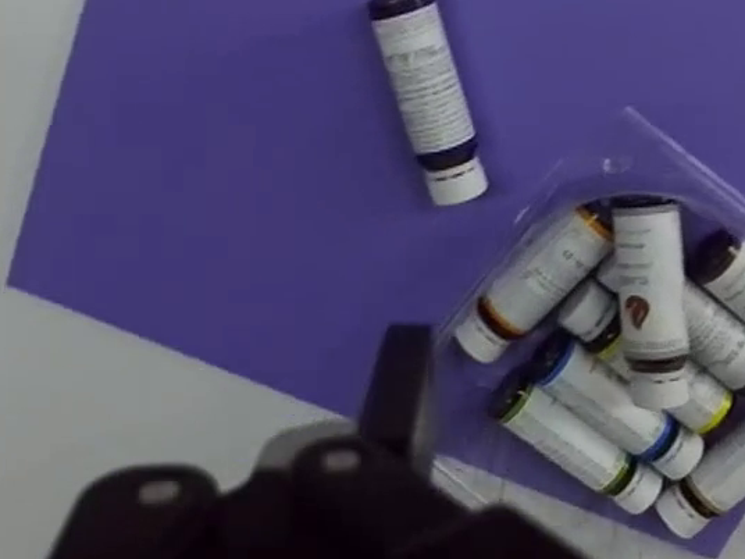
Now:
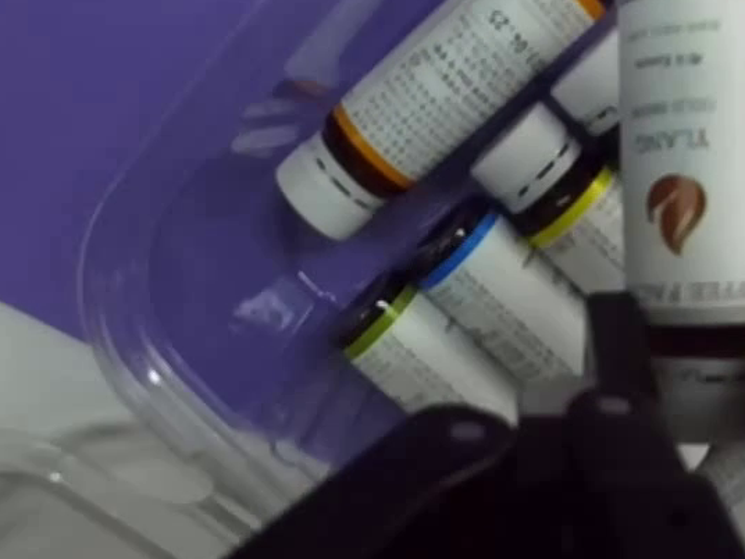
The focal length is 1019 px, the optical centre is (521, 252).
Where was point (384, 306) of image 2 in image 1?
[521, 394]
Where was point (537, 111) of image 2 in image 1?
[593, 291]
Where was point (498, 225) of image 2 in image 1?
[577, 349]
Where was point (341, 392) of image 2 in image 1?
[500, 441]
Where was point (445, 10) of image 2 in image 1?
[537, 250]
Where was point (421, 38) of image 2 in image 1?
[526, 265]
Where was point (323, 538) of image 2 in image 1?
on the gripper
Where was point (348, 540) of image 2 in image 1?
on the gripper
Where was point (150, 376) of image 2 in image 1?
hidden
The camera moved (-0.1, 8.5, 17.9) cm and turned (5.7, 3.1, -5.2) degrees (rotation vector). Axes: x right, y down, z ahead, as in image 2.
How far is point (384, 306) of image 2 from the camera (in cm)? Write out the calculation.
Same point in image 1: (521, 394)
Lens distortion: small
Corrected for the turn = (521, 394) rotated by (-5.7, -3.1, 5.2) degrees = (447, 496)
Disparity in y = 496 − 306 = 190 px
Pixels from centre = 496 − 252 = 244 px
Depth = (focal length × move down − pixels from centre × move ahead) / disparity = (1019 × 8.5 − 244 × 17.9) / 190 = (8661.5 − 4367.6) / 190 = 4293.9 / 190 = 22.6 cm
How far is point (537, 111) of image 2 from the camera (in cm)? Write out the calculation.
Same point in image 1: (593, 291)
Lens distortion: small
Corrected for the turn = (593, 291) rotated by (-5.7, -3.1, 5.2) degrees = (530, 397)
Disparity in y = 397 − 111 = 286 px
Pixels from centre = 397 − 252 = 145 px
Depth = (focal length × move down − pixels from centre × move ahead) / disparity = (1019 × 8.5 − 145 × 17.9) / 286 = (8661.5 − 2595.5) / 286 = 6066 / 286 = 21.2 cm
